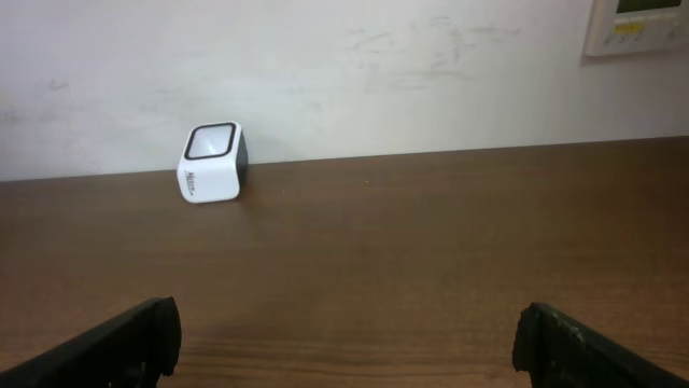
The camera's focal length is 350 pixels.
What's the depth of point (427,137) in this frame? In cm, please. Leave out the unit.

61.1

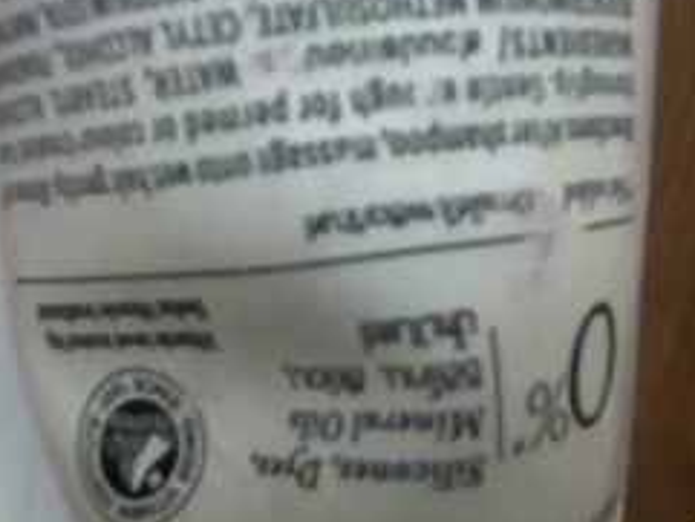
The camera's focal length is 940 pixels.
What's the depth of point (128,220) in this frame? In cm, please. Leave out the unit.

4.7

